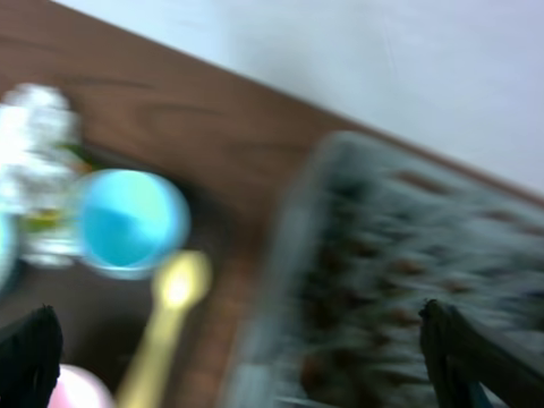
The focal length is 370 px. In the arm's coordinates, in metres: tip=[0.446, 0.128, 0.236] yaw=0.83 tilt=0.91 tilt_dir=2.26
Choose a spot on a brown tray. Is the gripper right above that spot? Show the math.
Brown tray: pixel (102, 305)
Going straight down, the gripper lands at: (182, 371)
Error right in the picture ~ -0.072 m
Error up in the picture ~ 0.051 m
Picture right, in the arm's axes = (cos(yaw), sin(yaw)) = (cos(0.83), sin(0.83)) = (0.675, 0.738)
Picture up, in the arm's axes = (-sin(yaw), cos(yaw)) = (-0.738, 0.675)
Move = error right * picture right + error up * picture up = -0.072 * (0.675, 0.738) + 0.051 * (-0.738, 0.675) = (-0.086, -0.019) m
New position = tip + move = (0.446, 0.128) + (-0.086, -0.019) = (0.360, 0.109) m
Length of the move = sqrt((-0.086)**2 + (-0.019)**2) = 0.088 m
Lined up (within 0.02 m)? 0.088 >= 0.02, so no
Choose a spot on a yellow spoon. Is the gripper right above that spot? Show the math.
Yellow spoon: pixel (180, 285)
Going straight down, the gripper lands at: (182, 371)
Error right in the picture ~ -0.007 m
Error up in the picture ~ 0.070 m
Picture right, in the arm's axes = (cos(yaw), sin(yaw)) = (cos(0.83), sin(0.83)) = (0.675, 0.738)
Picture up, in the arm's axes = (-sin(yaw), cos(yaw)) = (-0.738, 0.675)
Move = error right * picture right + error up * picture up = -0.007 * (0.675, 0.738) + 0.070 * (-0.738, 0.675) = (-0.056, 0.042) m
New position = tip + move = (0.446, 0.128) + (-0.056, 0.042) = (0.390, 0.170) m
Length of the move = sqrt((-0.056)**2 + 0.042**2) = 0.070 m
Lined up (within 0.02 m)? 0.070 >= 0.02, so no
